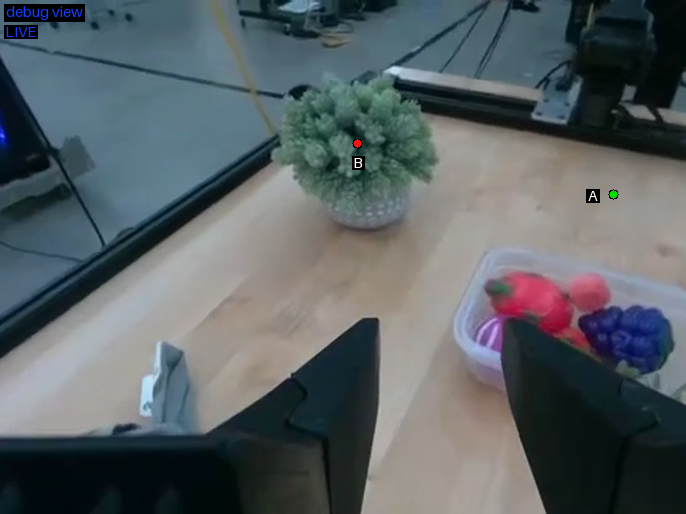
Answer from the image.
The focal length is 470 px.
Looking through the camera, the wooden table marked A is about 54.2 cm away.
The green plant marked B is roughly 12.7 cm across.
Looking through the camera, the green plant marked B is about 40.8 cm away.
